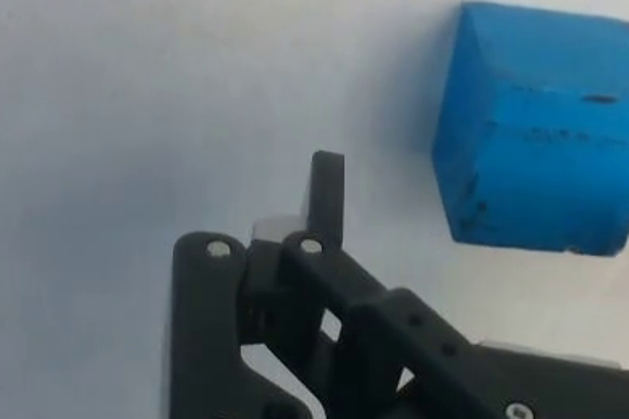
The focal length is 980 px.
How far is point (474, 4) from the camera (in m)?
0.278
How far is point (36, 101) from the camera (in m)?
0.288
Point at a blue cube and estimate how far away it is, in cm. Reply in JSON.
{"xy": [561, 105], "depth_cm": 24.8}
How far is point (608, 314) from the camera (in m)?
0.358
